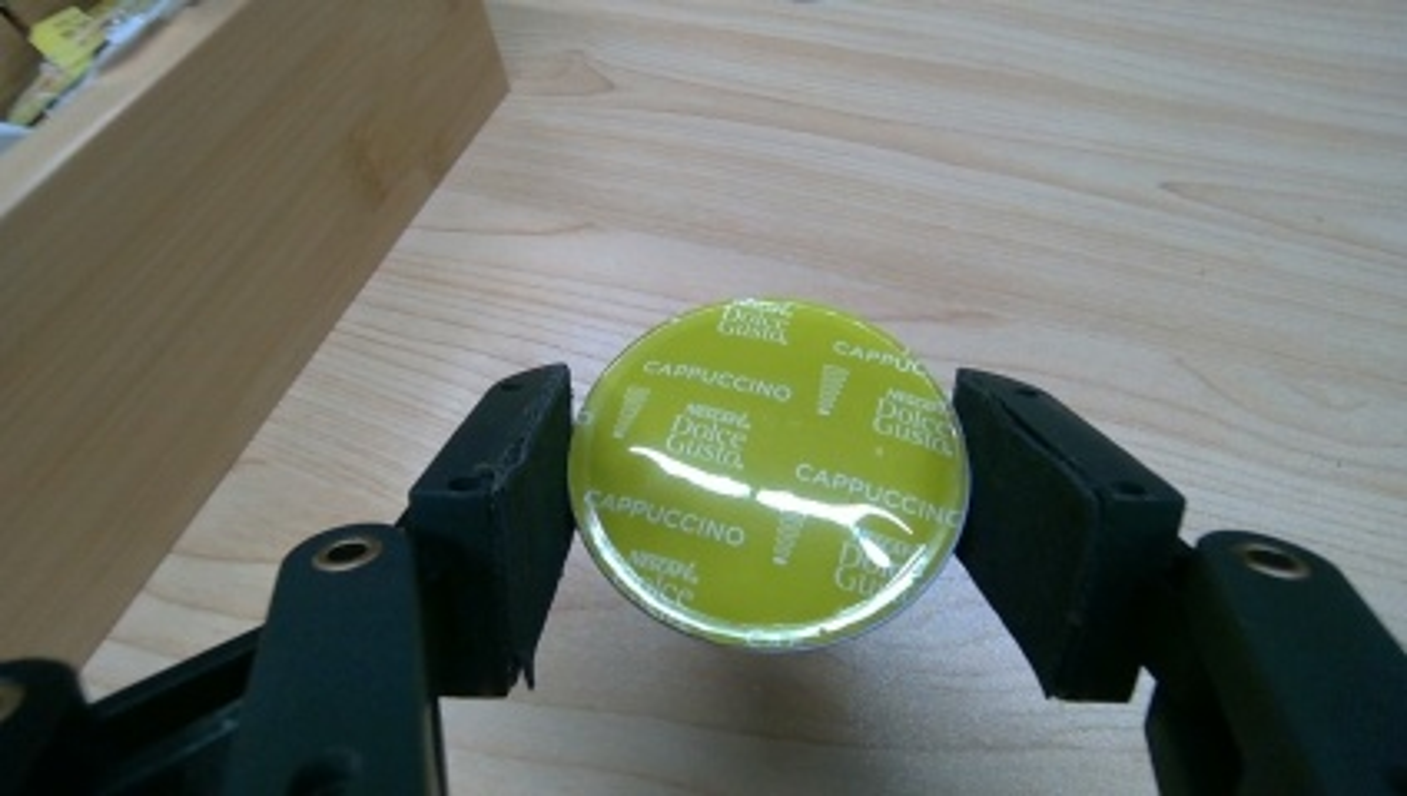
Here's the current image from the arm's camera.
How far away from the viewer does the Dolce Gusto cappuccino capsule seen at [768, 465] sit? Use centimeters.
8.3 cm
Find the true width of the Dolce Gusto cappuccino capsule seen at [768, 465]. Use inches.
1.8 in
